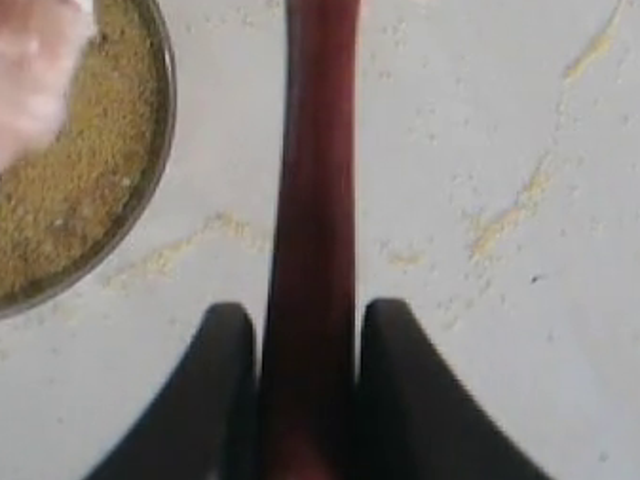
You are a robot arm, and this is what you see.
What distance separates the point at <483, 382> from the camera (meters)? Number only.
0.385

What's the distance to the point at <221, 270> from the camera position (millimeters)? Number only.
362

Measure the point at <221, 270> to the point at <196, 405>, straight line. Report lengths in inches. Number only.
10.7

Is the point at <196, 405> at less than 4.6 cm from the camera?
nope

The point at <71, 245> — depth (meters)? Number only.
0.303

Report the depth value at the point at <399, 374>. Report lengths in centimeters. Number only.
9.8

